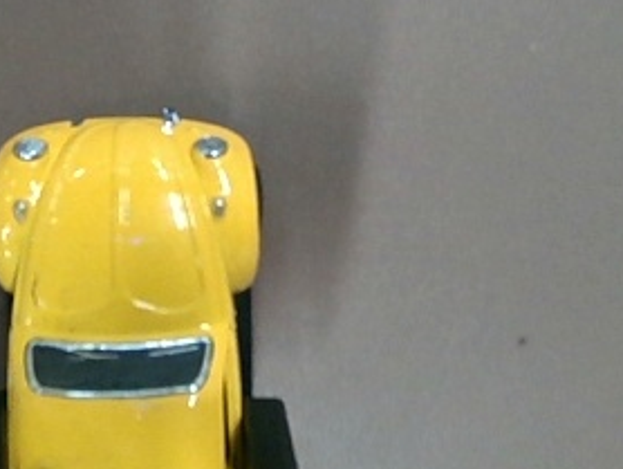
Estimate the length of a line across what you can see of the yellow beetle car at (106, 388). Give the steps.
Physical size: about 3.7 cm
Edges: (7, 388), (243, 388)
Size in pixels = 243 - 7 = 236 px
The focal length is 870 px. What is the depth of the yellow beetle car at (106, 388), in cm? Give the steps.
Depth = focal length * physical size / size in pixels = 870 * 3.7 / 236 = 13.6 cm
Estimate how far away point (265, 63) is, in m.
0.164
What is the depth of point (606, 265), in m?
0.172
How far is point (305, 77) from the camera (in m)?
0.165
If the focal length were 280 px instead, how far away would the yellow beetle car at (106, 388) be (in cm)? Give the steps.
Depth = focal length * physical size / size in pixels = 280 * 3.7 / 236 = 4.4 cm
